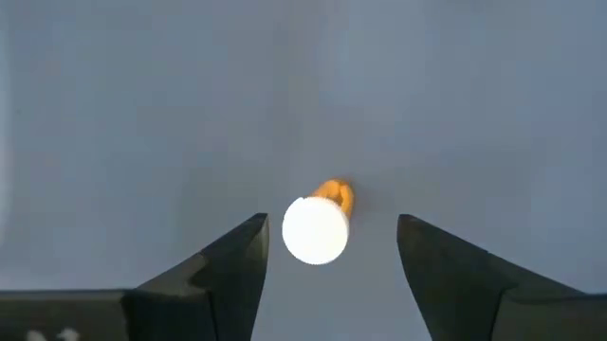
how far apart the spot at (x=90, y=81) and the orange bottle at (x=318, y=225)
7 inches
In this image, which is closer: the spot at (x=90, y=81) or the orange bottle at (x=318, y=225)?
the orange bottle at (x=318, y=225)
Camera distance of the spot at (x=358, y=158)?
7 inches
